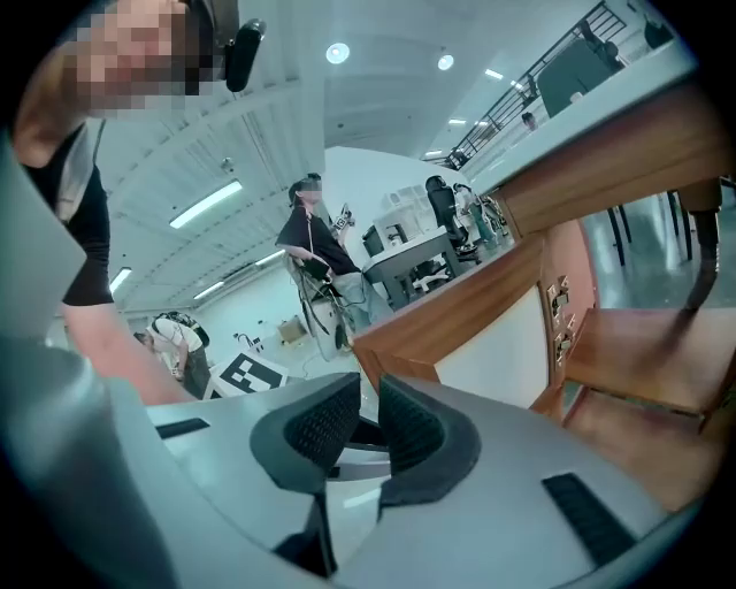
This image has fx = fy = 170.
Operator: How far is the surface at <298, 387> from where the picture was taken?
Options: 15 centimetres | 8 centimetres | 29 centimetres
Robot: 8 centimetres
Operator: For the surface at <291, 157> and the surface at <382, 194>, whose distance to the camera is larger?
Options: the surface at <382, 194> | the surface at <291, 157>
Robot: the surface at <382, 194>
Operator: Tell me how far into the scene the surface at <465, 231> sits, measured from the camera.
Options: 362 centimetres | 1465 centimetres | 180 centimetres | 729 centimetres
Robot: 180 centimetres
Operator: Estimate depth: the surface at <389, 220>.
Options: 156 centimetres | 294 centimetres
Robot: 156 centimetres
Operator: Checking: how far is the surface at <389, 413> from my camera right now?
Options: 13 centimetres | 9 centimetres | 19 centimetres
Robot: 9 centimetres
